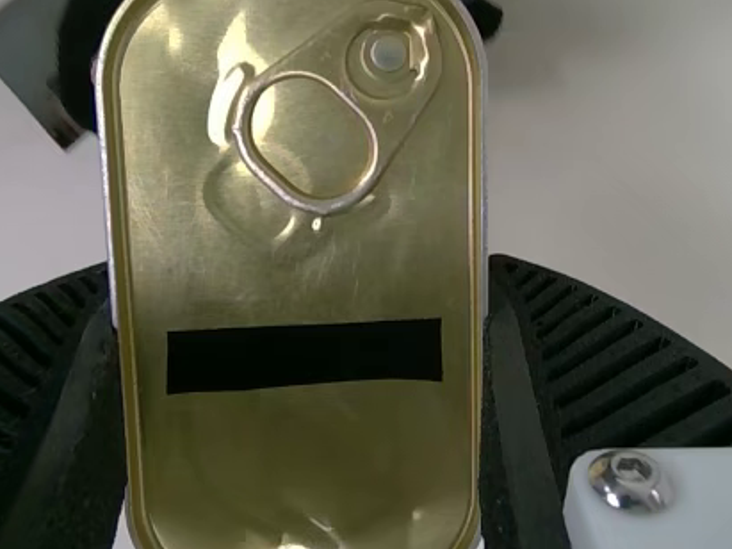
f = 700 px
what depth is the black strip seen at (x=305, y=357) at
Report lengths in centimeters.
Answer: 10.5
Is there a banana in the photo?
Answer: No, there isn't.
So how far away from us is point (x=533, y=542) in this picture? Report lengths in centimeters.
Answer: 6.7
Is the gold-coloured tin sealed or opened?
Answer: Sealed
What depth would a depth sensor at the camera report for point (x=70, y=234)? Report lengths in centimeters.
Answer: 27.1
Which is farther out, point (x=75, y=61) or point (x=182, y=352)?
Answer: point (x=75, y=61)
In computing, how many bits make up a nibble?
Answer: Four bits
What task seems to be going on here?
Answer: The gripper seems to be holding a gold-coloured tin to pick it up or move it.
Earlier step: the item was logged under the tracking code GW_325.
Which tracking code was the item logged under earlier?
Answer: GW_325
